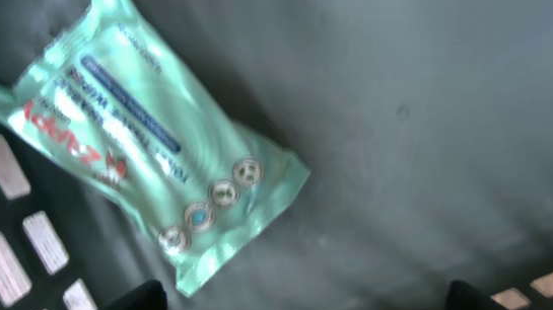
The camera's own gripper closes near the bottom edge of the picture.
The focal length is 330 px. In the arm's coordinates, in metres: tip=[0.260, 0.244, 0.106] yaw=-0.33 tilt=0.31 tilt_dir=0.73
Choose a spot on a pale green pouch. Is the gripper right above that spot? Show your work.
Pale green pouch: pixel (108, 104)
Where the gripper would land: (275, 223)
Gap right in the image: about -0.067 m
Gap up in the image: about 0.057 m
Image right, in the arm's axes = (cos(yaw), sin(yaw)) = (cos(-0.33), sin(-0.33)) = (0.946, -0.324)
Image up, in the arm's axes = (-sin(yaw), cos(yaw)) = (0.324, 0.946)
Move = gap right * image right + gap up * image up = -0.067 * (0.946, -0.324) + 0.057 * (0.324, 0.946) = (-0.045, 0.076) m
Target = tip + move = (0.260, 0.244) + (-0.045, 0.076) = (0.215, 0.320) m
Length of the move = sqrt((-0.045)^2 + 0.076^2) = 0.088 m
Lined up (within 0.02 m)? 0.088 >= 0.02, so no
